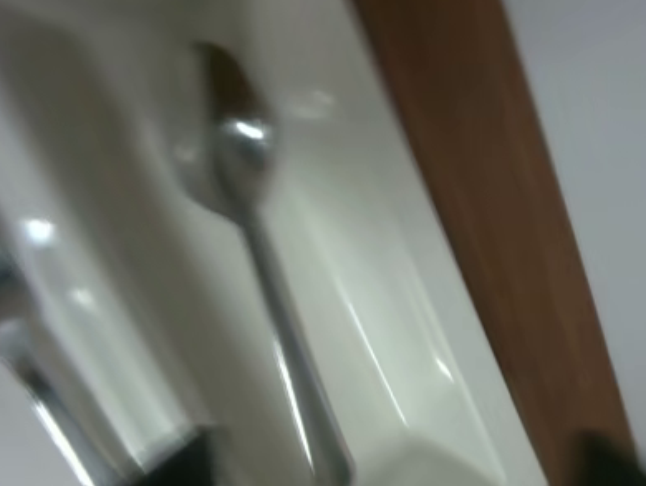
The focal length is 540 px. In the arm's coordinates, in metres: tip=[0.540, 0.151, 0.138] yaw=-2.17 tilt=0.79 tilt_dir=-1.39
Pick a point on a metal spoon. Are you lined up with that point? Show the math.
Metal spoon: at (221, 174)
Going straight down, the gripper lands at: (184, 370)
Offset right in the image ≈ 0.011 m
Offset up in the image ≈ 0.078 m
Image right, in the arm's axes = (cos(yaw), sin(yaw)) = (cos(-2.17), sin(-2.17)) = (-0.564, -0.826)
Image up, in the arm's axes = (-sin(yaw), cos(yaw)) = (0.826, -0.564)
Move = offset right × image right + offset up × image up = 0.011 × (-0.564, -0.826) + 0.078 × (0.826, -0.564) = (0.058, -0.053) m
Target = tip + move = (0.540, 0.151) + (0.058, -0.053) = (0.598, 0.098) m
Length of the move = √(0.058² + (-0.053)²) = 0.079 m
Lined up (within 0.02 m)? 0.079 ≥ 0.02, so no
